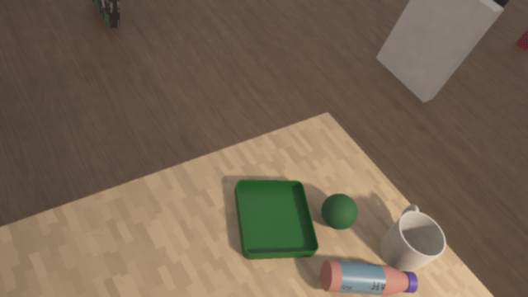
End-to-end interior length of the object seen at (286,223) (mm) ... 122
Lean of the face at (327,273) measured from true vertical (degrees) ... 0
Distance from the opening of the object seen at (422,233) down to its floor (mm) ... 65
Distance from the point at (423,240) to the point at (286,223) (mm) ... 220
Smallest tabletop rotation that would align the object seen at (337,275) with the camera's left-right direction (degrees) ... 2
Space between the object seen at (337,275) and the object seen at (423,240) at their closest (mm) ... 5
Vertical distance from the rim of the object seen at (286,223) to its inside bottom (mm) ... 17
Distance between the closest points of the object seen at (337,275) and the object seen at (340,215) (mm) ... 53
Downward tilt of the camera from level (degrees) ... 48
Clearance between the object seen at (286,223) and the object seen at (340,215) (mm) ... 17
